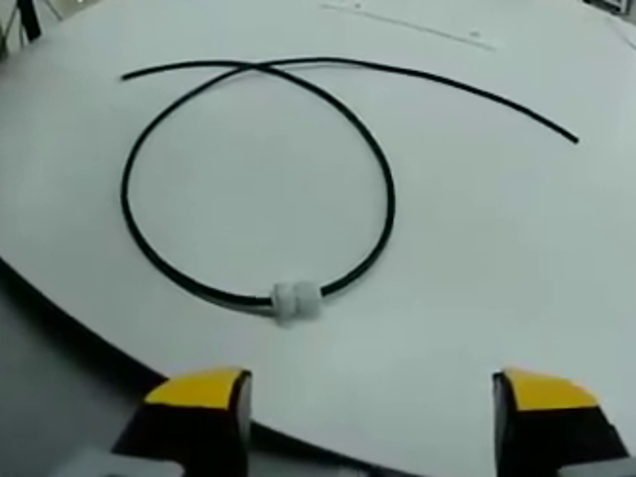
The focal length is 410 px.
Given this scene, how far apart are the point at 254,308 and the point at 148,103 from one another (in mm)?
277

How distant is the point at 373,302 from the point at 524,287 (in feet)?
0.39

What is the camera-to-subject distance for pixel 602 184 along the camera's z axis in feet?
1.16

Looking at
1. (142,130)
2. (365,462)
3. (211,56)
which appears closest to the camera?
(365,462)

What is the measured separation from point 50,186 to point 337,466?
0.34 meters

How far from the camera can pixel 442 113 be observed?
40.8cm

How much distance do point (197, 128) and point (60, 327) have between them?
8.94 inches

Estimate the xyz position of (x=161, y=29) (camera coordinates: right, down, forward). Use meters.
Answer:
(-0.247, -0.304, 0.517)

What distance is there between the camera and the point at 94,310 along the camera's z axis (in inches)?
10.21

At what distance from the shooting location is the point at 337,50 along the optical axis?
0.48 m

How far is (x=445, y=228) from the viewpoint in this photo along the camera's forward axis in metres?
0.31

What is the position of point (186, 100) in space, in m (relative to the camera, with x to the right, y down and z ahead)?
(-0.147, -0.146, 0.405)

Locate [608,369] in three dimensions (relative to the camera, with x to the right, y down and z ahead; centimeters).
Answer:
(21.2, 10.6, 23.4)

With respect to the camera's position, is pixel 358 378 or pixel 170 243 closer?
pixel 358 378

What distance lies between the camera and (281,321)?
10.37 inches

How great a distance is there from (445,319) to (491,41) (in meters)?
0.50

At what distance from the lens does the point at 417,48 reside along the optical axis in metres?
0.50

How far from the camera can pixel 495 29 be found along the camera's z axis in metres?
0.58

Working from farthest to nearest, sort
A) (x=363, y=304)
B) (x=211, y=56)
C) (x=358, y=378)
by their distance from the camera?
(x=211, y=56)
(x=363, y=304)
(x=358, y=378)

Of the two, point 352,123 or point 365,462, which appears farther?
point 352,123

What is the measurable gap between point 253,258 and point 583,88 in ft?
1.76

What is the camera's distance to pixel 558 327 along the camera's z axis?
10.17 inches

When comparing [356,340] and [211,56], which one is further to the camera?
[211,56]
